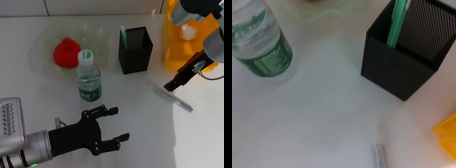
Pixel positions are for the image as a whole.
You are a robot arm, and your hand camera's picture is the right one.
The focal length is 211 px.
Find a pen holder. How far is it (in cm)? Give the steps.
Location: (407, 59)
Edges: (374, 21), (441, 62)
Span in pixels = sqrt((441 - 374)^2 + (62 - 21)^2) = 79 px
Real span ≈ 7.5 cm
Depth = focal length * real span / span in pixels = 211 * 7.5 / 79 = 20.0 cm
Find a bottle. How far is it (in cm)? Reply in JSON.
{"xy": [261, 42], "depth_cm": 20.8}
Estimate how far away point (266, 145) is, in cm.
26.5
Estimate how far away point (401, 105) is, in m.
0.28
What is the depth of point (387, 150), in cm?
26.2
